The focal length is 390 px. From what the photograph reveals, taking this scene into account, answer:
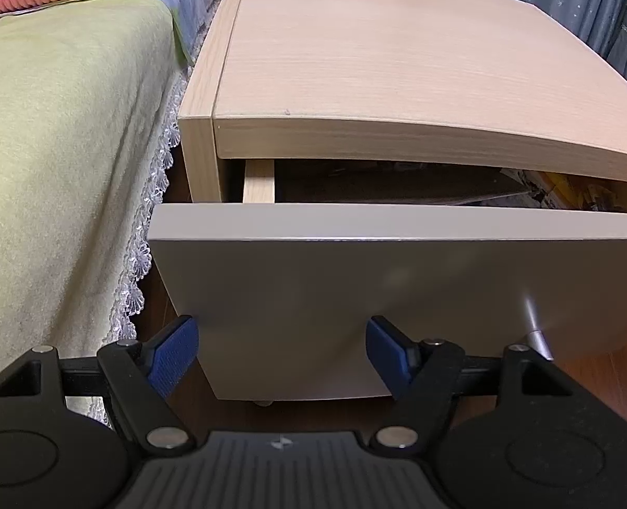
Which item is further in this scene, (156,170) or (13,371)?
(156,170)

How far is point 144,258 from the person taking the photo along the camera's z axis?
0.478m

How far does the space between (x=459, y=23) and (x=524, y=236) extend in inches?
9.70

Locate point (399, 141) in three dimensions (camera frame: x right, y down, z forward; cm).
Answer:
(4.2, -5.3, 17.5)

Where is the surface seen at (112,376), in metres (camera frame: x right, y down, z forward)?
(-0.046, 0.029, 0.078)

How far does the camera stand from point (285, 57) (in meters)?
0.190

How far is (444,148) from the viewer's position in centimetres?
17.8

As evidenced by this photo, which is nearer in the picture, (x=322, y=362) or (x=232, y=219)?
(x=232, y=219)

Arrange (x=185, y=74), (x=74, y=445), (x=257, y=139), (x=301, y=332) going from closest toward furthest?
1. (x=74, y=445)
2. (x=301, y=332)
3. (x=257, y=139)
4. (x=185, y=74)

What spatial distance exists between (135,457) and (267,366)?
108 mm

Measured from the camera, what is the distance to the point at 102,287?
1.247ft

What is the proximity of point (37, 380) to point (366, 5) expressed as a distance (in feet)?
1.052

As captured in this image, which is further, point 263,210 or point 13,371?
point 263,210

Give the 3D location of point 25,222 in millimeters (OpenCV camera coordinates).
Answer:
(-217, -22, 231)

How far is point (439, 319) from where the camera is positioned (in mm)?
142

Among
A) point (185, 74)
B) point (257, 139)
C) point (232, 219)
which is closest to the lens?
point (232, 219)

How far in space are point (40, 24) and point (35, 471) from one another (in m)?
0.627

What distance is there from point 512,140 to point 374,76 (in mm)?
81

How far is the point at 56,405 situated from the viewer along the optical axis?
0.064 m

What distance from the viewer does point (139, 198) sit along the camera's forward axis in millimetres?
493

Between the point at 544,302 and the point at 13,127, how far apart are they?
0.393 meters

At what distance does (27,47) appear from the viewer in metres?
0.325

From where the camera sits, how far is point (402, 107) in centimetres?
17.2
